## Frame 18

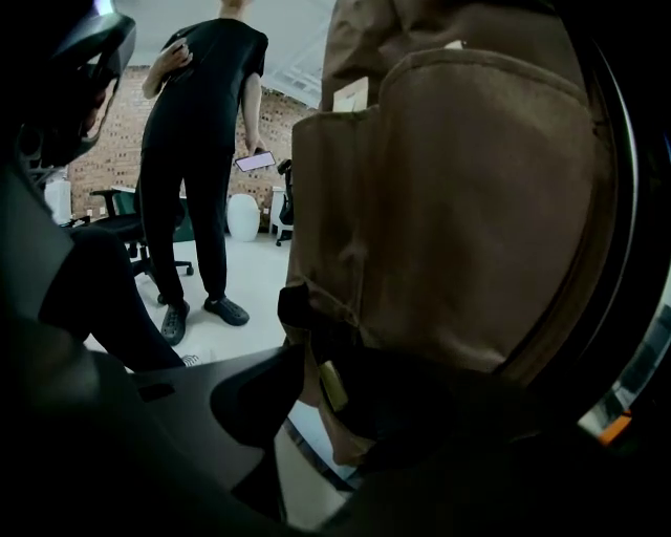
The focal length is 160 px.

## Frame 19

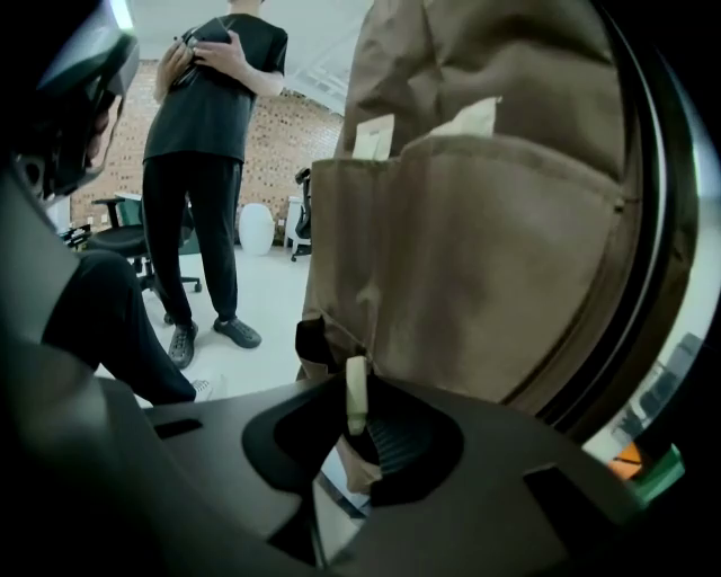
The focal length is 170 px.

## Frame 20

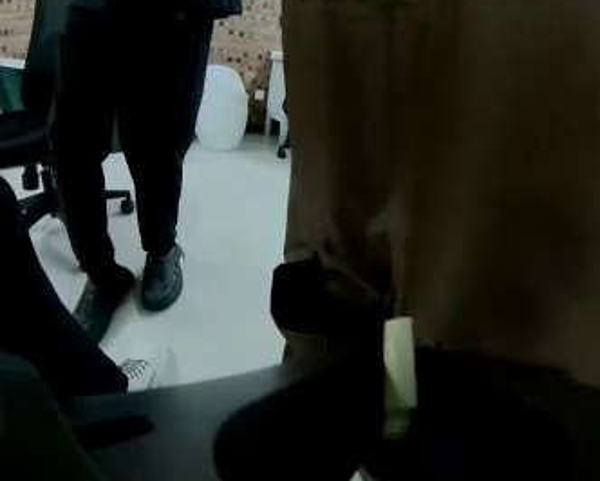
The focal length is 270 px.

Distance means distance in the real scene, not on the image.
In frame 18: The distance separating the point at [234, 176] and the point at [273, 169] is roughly 70 cm.
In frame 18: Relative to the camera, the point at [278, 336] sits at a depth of 80 cm.
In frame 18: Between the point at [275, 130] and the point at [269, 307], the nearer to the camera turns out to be the point at [269, 307].
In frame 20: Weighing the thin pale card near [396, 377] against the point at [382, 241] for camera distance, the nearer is the thin pale card near [396, 377].
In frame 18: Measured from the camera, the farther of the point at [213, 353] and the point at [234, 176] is the point at [234, 176].
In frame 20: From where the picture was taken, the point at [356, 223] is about 18 cm away.
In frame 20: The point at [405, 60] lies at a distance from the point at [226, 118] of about 258 cm.
